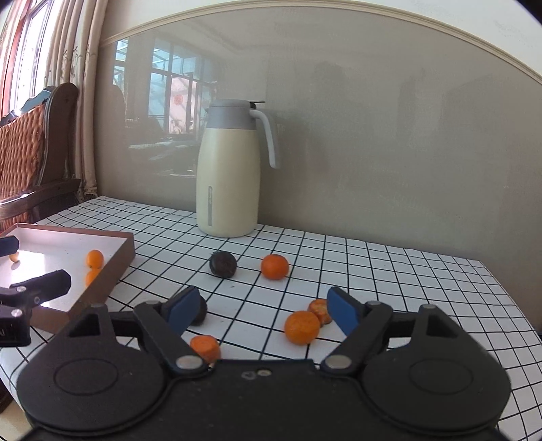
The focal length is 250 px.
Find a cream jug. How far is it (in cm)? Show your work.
Pixel: (230, 176)
Edge pixels: (232, 238), (241, 99)
Apparent size = √((241 - 232)² + (238 - 99)²) = 139 px
Physical size ≈ 26.8 cm
Distance from the camera = focal length · physical size / apparent size = 250 · 26.8 / 139 = 48.2 cm
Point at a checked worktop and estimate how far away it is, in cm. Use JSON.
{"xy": [372, 267], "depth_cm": 43.3}
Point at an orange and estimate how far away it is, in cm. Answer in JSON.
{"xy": [302, 327], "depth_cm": 25.2}
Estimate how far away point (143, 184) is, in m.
0.683
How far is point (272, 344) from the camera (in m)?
0.262
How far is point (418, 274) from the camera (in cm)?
41.5
